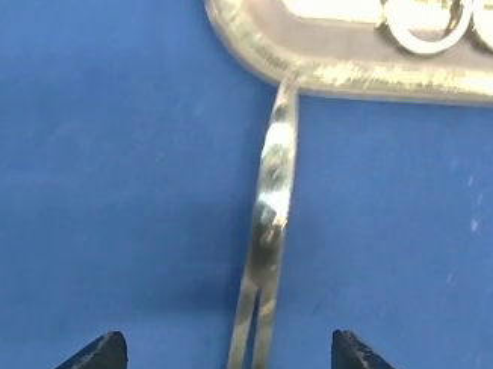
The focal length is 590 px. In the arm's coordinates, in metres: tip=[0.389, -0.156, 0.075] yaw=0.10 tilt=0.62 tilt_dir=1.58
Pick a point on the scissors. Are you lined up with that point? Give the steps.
Scissors: pixel (277, 161)
Going straight down, the gripper lands at: (224, 283)
Gap right in the image ~ 0.016 m
Gap up in the image ~ 0.042 m
Image right, in the arm's axes = (cos(yaw), sin(yaw)) = (cos(0.10), sin(0.10)) = (0.995, 0.100)
Image up, in the arm's axes = (-sin(yaw), cos(yaw)) = (-0.100, 0.995)
Move = gap right * image right + gap up * image up = 0.016 * (0.995, 0.100) + 0.042 * (-0.100, 0.995) = (0.012, 0.043) m
New position = tip + move = (0.389, -0.156) + (0.012, 0.043) = (0.401, -0.113) m
Length of the move = sqrt(0.012**2 + 0.043**2) = 0.045 m
Lined up (within 0.02 m)? 0.045 >= 0.02, so no
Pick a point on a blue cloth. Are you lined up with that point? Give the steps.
Blue cloth: pixel (15, 120)
Going straight down, the gripper lands at: (224, 283)
Gap right in the image ~ -0.064 m
Gap up in the image ~ 0.054 m
Image right, in the arm's axes = (cos(yaw), sin(yaw)) = (cos(0.10), sin(0.10)) = (0.995, 0.100)
Image up, in the arm's axes = (-sin(yaw), cos(yaw)) = (-0.100, 0.995)
Move = gap right * image right + gap up * image up = -0.064 * (0.995, 0.100) + 0.054 * (-0.100, 0.995) = (-0.069, 0.047) m
New position = tip + move = (0.389, -0.156) + (-0.069, 0.047) = (0.320, -0.109) m
Length of the move = sqrt((-0.069)**2 + 0.047**2) = 0.083 m
Lined up (within 0.02 m)? 0.083 >= 0.02, so no
